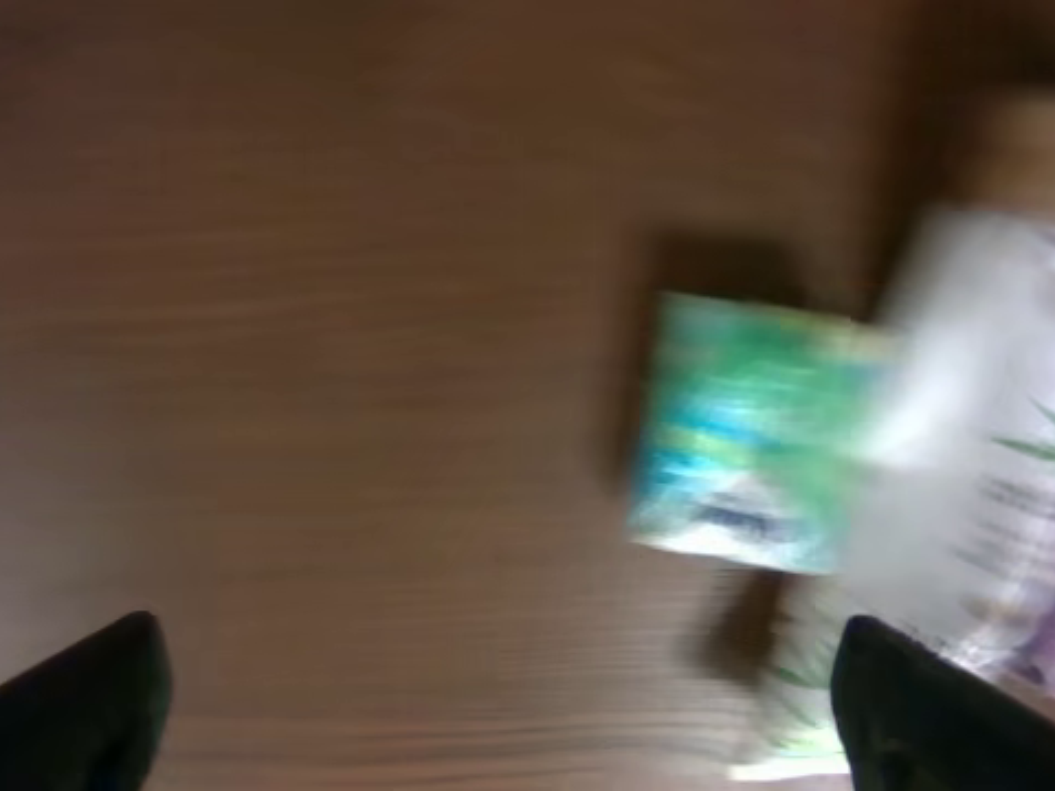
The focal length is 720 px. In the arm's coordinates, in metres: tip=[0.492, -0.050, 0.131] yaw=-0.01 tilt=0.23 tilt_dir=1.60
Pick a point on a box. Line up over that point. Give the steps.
Box: pixel (757, 436)
Spot straight below the gripper: (498, 416)
Gap right in the image: about 0.073 m
Gap up in the image: about 0.002 m
Image right, in the arm's axes = (cos(yaw), sin(yaw)) = (cos(-0.01), sin(-0.01)) = (1.000, -0.010)
Image up, in the arm's axes = (-sin(yaw), cos(yaw)) = (0.010, 1.000)
Move = gap right * image right + gap up * image up = 0.073 * (1.000, -0.010) + 0.002 * (0.010, 1.000) = (0.073, 0.001) m
Target = tip + move = (0.492, -0.050) + (0.073, 0.001) = (0.565, -0.049) m
Distance to move = sqrt(0.073^2 + 0.001^2) = 0.073 m
Lined up already (within 0.02 m)? 0.073 >= 0.02, so no
